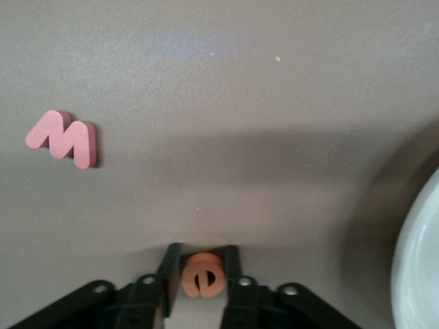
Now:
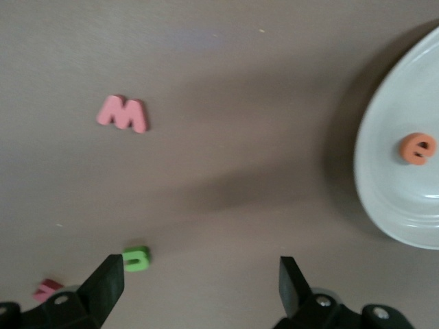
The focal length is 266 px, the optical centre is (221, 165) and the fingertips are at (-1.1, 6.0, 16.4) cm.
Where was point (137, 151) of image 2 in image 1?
[75, 193]
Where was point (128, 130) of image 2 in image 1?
[67, 161]
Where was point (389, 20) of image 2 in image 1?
out of view
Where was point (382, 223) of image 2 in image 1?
out of view
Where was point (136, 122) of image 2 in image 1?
[80, 153]
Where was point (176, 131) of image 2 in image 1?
[135, 175]
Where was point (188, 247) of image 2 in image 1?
out of view
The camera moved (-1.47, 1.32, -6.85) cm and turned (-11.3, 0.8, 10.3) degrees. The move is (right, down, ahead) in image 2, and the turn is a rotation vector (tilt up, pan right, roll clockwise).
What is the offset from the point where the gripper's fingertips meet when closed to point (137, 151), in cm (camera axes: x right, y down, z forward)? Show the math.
Match in image 1: (75, 193)
Lens distortion: small
Without the rotation = (75, 193) rotated by (11.3, -0.8, -10.3) degrees = (74, 167)
Disparity in x = 74 − 137 = -63 px
Pixels from centre = 74 − 221 = -147 px
Depth = (focal length × move right − pixels from centre × move ahead) ÷ disparity = (266 × (-1.47) − (-147) × (-6.85)) ÷ (-63) = (-391.02 − 1006.95) ÷ (-63) = -1397.97 ÷ (-63) = 22.2 cm
Right of the camera = (x − centre x) × depth ÷ focal length = (137 − 221) × 22.2 ÷ 266 = -7.0 cm
Down from the camera = (y − centre y) × depth ÷ focal length = (151 − 165) × 22.2 ÷ 266 = -1.2 cm
From the fingertips = (right, down, depth) − fingertips = (-7.0, -1.2, 22.2) − (-1.1, 6.0, 16.4) = (-5.9, -7.2, 5.8) cm
Would the fingertips close on that exact spot? no
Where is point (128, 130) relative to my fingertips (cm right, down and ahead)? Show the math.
Match in image 1: (67, 161)
Lens distortion: small
Without the rotation = (67, 161) rotated by (11.3, -0.8, -10.3) degrees = (57, 137)
Disparity in x = 57 − 128 = -71 px
Pixels from centre = 57 − 221 = -164 px
Depth = (focal length × move right − pixels from centre × move ahead) ÷ disparity = (266 × (-1.47) − (-164) × (-6.85)) ÷ (-71) = (-391.02 − 1123.4) ÷ (-71) = -1514.42 ÷ (-71) = 21.3 cm
Right of the camera = (x − centre x) × depth ÷ focal length = (128 − 221) × 21.3 ÷ 266 = -7.4 cm
Down from the camera = (y − centre y) × depth ÷ focal length = (130 − 165) × 21.3 ÷ 266 = -2.8 cm
From the fingertips = (right, down, depth) − fingertips = (-7.4, -2.8, 21.3) − (-1.1, 6.0, 16.4) = (-6.3, -8.8, 4.9) cm
Would the fingertips close on that exact spot? no
